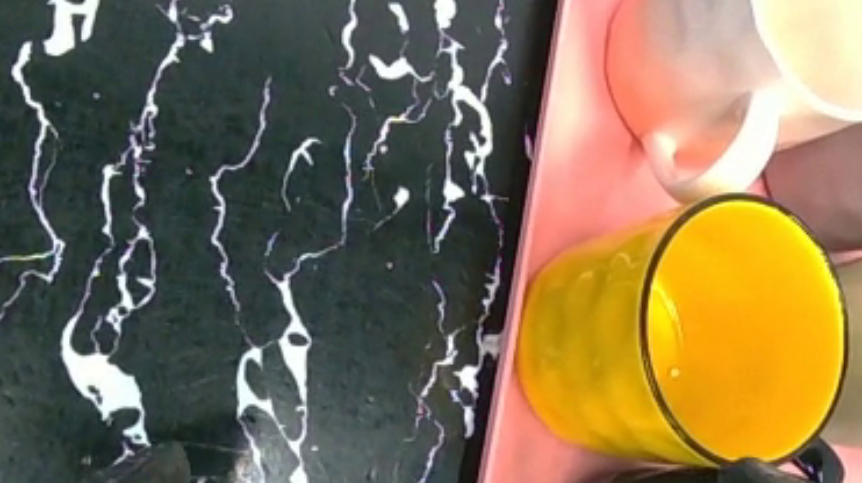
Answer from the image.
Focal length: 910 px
Question: If I nudge the yellow mug horizontally to increase its separation from the gripper, does it move right or left?
Answer: right

Question: After mirroring the image left-to-right, on which side of the gripper, right or left, would the yellow mug sit?
Answer: left

